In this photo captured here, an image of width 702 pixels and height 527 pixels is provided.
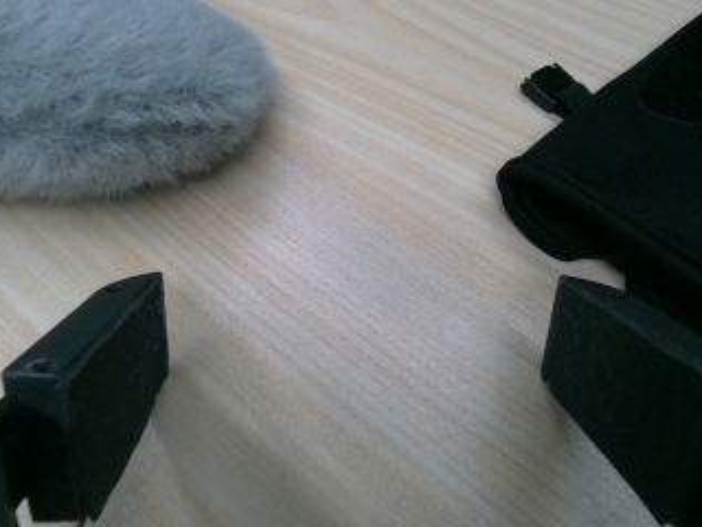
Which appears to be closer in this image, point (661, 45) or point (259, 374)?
point (259, 374)

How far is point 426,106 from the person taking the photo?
144mm

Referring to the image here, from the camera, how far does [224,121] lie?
106mm

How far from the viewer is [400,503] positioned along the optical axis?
9.2cm

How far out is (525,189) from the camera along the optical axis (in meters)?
0.120

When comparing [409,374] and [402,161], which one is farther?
[402,161]

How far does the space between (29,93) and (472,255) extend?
0.104 m

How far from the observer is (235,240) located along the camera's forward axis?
0.117 meters

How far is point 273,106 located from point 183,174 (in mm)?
35

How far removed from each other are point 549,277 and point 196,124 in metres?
0.090

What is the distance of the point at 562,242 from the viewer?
12.0 cm

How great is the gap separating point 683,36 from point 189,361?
0.166m

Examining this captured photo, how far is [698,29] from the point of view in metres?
0.151

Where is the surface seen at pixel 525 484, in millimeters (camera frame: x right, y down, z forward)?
(34, 43, 96)

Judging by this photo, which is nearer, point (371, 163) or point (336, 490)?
point (336, 490)

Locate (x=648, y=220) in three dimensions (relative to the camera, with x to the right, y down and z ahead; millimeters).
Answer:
(63, -9, 106)

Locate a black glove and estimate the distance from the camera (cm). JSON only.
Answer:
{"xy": [678, 165], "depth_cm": 11.8}

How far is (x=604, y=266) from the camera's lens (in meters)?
0.121
